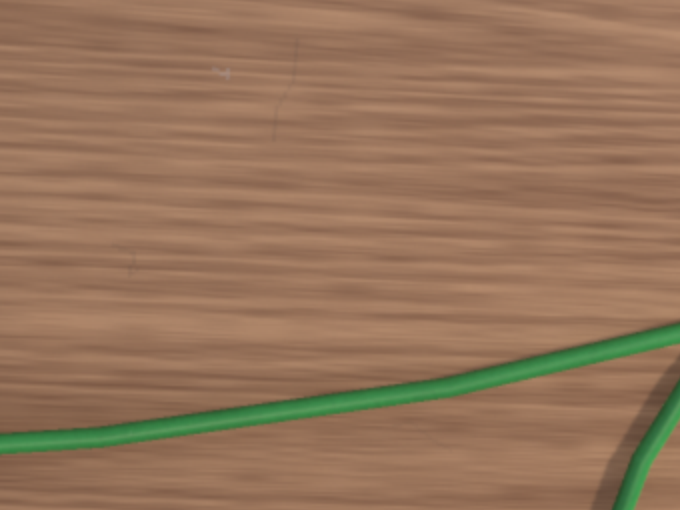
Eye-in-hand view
**distance from camera to point [583, 33]? A rough figure will do.**
18 centimeters

**What is the distance between the camera and point [477, 223]? A rough figure will do.**
19 centimeters

**how far apart point [477, 223] and point [159, 37]
A rough figure will do.**
6 centimeters

**Camera distance of point [399, 353]? A rough figure will do.**
19 centimeters

**What is the direct line distance between point [399, 353] and point [323, 97]? A rough figure will do.**
5 centimeters

**Camera-to-point [559, 309] range? A rough figure will do.**
20 centimeters

